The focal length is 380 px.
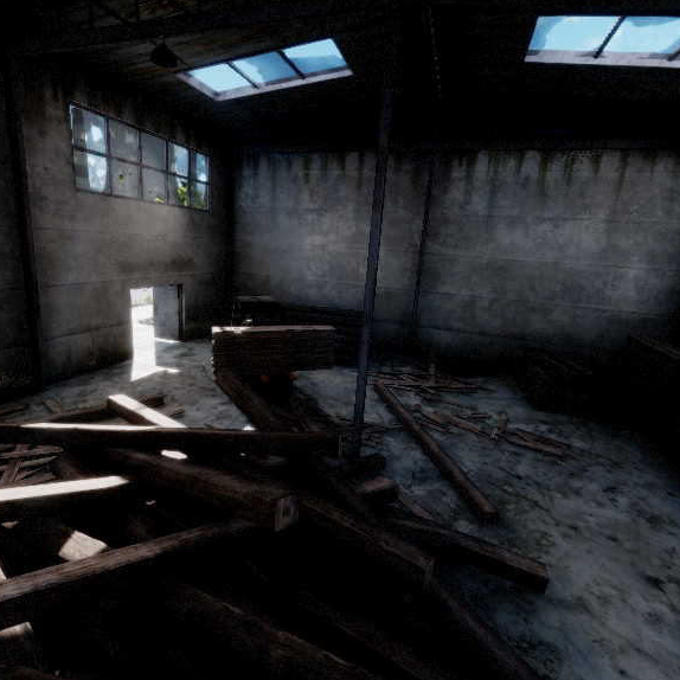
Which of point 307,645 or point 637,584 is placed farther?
point 637,584

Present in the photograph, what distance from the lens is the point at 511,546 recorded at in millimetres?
5473

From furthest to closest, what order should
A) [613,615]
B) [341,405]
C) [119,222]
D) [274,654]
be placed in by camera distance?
[119,222], [341,405], [613,615], [274,654]

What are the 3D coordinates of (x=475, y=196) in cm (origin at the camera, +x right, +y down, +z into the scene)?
(451, -482, 1267)

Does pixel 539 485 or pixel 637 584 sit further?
pixel 539 485

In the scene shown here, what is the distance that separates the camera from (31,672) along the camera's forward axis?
2.31 metres

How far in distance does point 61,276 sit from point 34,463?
5078mm

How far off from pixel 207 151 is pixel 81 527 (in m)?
13.2

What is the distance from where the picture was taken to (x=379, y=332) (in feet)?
48.0

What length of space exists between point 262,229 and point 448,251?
732 cm

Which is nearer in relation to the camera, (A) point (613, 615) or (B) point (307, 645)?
(B) point (307, 645)

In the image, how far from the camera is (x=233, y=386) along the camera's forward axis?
5.31 meters

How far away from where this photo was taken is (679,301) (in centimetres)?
1172

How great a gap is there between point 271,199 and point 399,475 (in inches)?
466

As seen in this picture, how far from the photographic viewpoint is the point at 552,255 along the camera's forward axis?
12403 millimetres

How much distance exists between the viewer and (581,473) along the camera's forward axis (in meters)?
7.50

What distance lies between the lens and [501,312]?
43.4 feet

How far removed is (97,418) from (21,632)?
5.69 metres

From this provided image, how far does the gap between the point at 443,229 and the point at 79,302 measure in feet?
37.3

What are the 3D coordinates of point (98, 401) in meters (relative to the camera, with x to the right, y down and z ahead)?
(-5.66, 1.42, 8.74)

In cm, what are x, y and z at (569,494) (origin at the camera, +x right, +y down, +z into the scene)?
(395, 266, 679)

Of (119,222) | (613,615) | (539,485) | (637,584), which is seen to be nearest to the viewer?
(613,615)

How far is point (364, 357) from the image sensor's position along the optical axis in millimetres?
6276
